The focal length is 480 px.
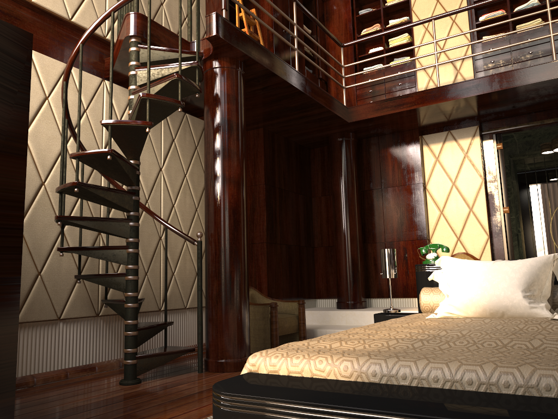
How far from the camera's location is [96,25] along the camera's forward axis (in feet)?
9.22

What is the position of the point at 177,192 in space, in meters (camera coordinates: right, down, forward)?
(-0.89, -0.15, 4.24)

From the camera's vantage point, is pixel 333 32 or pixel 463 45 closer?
pixel 463 45

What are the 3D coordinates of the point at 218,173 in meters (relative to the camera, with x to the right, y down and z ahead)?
(-0.43, -0.25, 3.39)

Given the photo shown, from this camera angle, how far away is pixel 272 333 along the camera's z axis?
12.5 feet

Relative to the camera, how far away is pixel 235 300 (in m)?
3.27

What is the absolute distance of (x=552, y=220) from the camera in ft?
20.7

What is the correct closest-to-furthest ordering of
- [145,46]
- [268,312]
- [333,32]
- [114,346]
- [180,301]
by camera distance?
[145,46] → [114,346] → [268,312] → [180,301] → [333,32]

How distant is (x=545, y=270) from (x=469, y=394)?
4.48 ft

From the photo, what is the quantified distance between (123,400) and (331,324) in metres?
2.75

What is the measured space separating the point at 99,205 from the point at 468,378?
3.04 m

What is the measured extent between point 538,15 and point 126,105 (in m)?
4.42

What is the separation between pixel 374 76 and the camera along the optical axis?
5.83 meters

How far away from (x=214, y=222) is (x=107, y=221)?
2.38 feet

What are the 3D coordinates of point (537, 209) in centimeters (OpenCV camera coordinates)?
(343, 0, 640)

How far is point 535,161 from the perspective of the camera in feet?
21.3

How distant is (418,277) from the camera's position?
10.00 ft

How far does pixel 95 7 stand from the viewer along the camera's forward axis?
12.1ft

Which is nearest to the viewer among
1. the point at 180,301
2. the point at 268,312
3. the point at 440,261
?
the point at 440,261

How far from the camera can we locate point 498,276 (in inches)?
83.9

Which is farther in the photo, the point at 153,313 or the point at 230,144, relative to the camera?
the point at 153,313

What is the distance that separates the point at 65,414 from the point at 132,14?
2434 millimetres

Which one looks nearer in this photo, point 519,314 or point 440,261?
point 519,314
